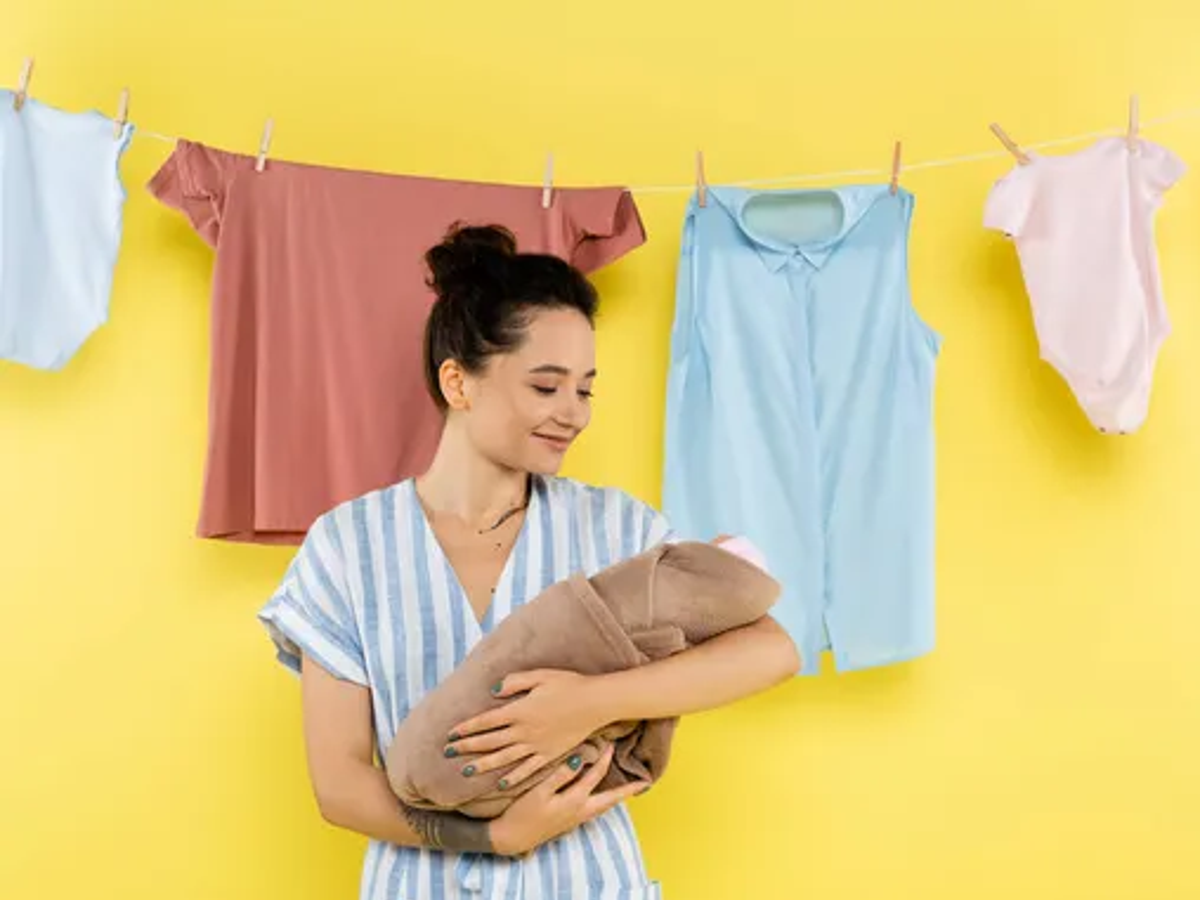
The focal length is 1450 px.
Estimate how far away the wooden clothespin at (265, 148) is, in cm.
211.5
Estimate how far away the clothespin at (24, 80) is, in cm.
201.2
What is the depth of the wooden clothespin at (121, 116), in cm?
208.5
